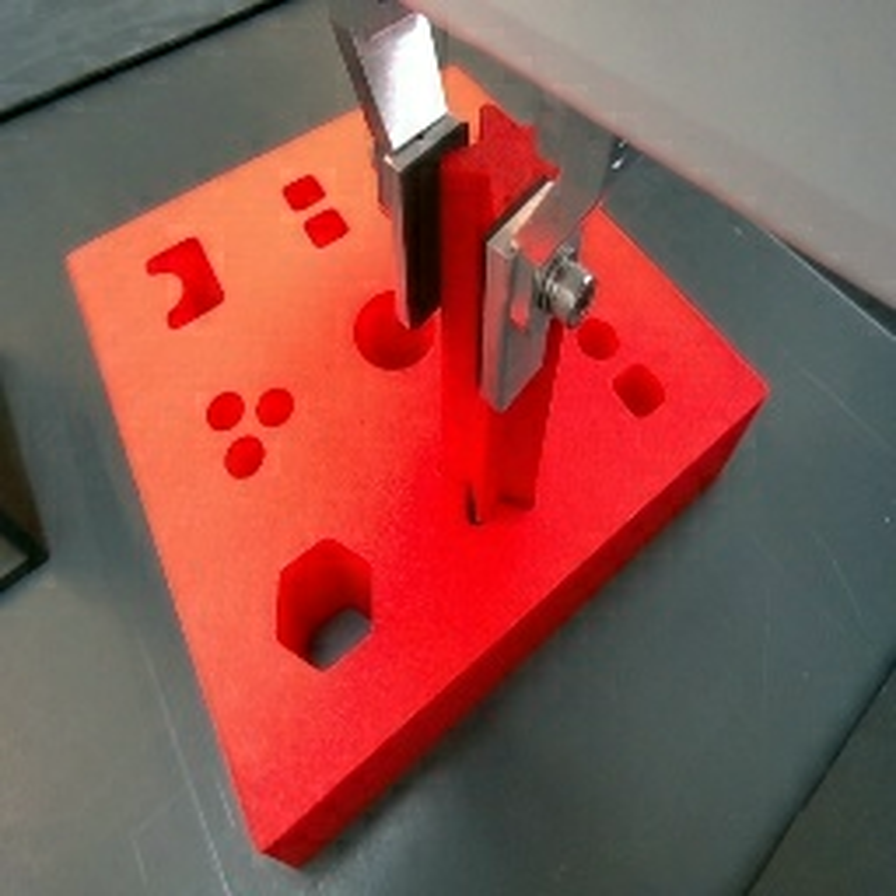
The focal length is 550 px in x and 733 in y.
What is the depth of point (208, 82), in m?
0.410
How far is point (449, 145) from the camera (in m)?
0.131
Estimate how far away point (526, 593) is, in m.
0.184
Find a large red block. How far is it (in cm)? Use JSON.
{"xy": [456, 666], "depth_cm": 17.4}
